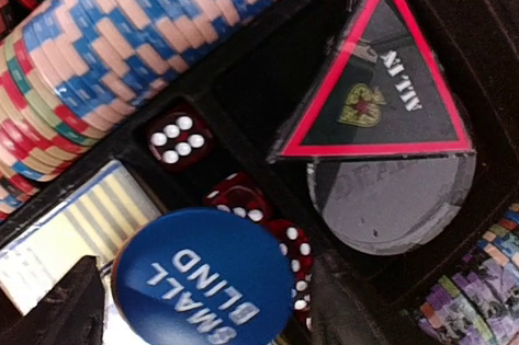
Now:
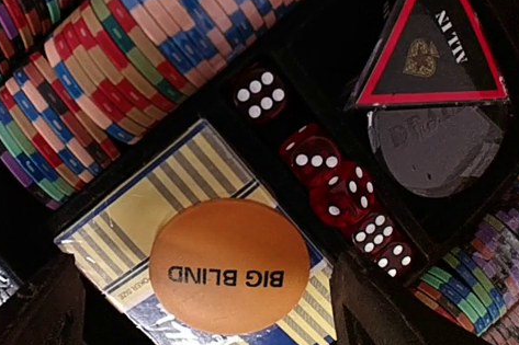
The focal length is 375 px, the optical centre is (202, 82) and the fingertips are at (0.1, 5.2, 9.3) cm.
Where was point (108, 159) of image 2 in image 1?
[22, 193]
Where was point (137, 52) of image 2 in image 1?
[35, 94]
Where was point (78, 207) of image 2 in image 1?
[4, 235]
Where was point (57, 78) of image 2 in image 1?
out of view
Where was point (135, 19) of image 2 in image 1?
[34, 61]
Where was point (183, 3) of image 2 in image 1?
[77, 47]
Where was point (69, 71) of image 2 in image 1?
out of view
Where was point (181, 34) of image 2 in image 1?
[75, 78]
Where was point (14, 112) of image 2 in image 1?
out of view
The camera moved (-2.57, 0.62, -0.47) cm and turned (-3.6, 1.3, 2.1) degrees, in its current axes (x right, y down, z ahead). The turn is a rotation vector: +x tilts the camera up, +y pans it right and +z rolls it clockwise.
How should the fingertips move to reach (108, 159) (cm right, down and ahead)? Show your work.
In image 1: (22, 193)
Lens distortion: too large to triangulate
Depth ≈ 10.0 cm
Right of the camera = (x − centre x) × depth ÷ focal length = (108 − 202) × 10.0 ÷ 375 = -2.5 cm
Down from the camera = (y − centre y) × depth ÷ focal length = (159 − 82) × 10.0 ÷ 375 = 2.1 cm
Offset = (right, down, depth) − fingertips = (-2.5, 2.1, 10.0) − (0.1, 5.2, 9.3) = (-2.6, -3.1, 0.7) cm
If I closed now, would that point be between the fingertips? no
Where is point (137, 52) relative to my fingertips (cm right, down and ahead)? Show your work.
In image 1: (35, 94)
Lens distortion: too large to triangulate
Depth ≈ 8.5 cm
Right of the camera = (x − centre x) × depth ÷ focal length = (137 − 202) × 8.5 ÷ 375 = -1.5 cm
Down from the camera = (y − centre y) × depth ÷ focal length = (52 − 82) × 8.5 ÷ 375 = -0.7 cm
Offset = (right, down, depth) − fingertips = (-1.5, -0.7, 8.5) − (0.1, 5.2, 9.3) = (-1.6, -5.9, -0.8) cm
If I closed now, would that point be between the fingertips? no
